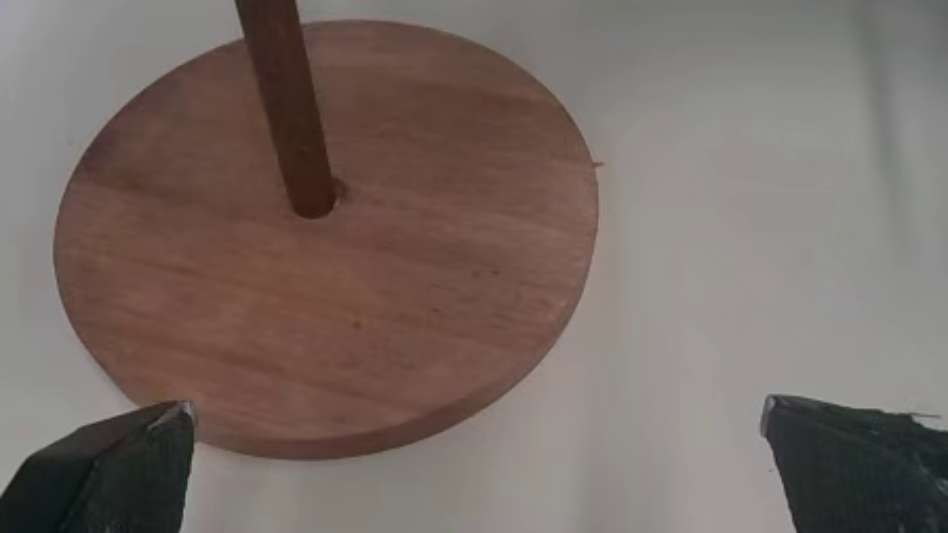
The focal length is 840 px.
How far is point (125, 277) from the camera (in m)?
0.208
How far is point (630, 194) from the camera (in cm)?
22.5
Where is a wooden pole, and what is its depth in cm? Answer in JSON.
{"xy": [272, 22], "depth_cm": 16.6}
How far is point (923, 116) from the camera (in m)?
0.233
